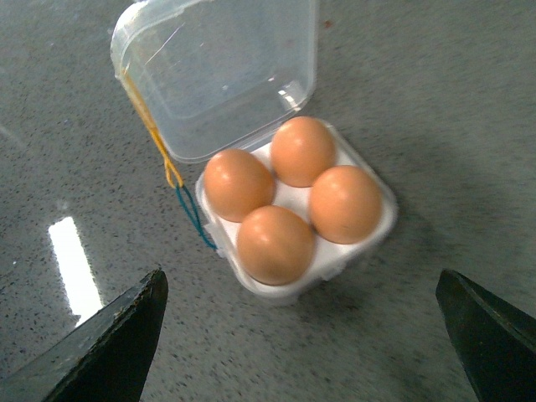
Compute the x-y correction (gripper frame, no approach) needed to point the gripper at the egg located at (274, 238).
0.5 centimeters to the left, 2.8 centimeters down
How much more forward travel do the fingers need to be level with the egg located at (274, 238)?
Approximately 6.1 centimeters
